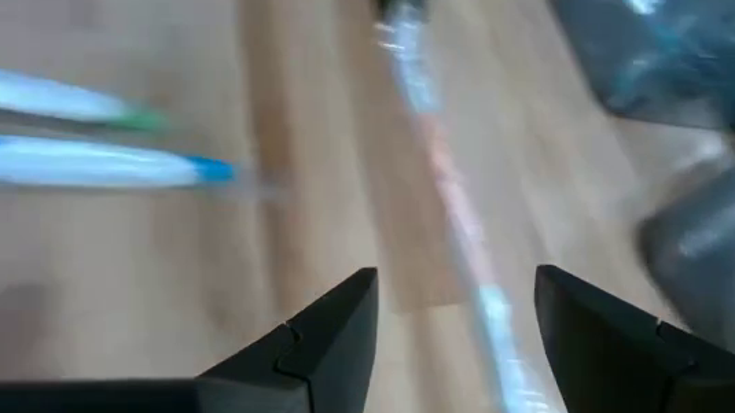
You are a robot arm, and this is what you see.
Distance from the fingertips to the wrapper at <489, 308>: 8.5 centimeters.
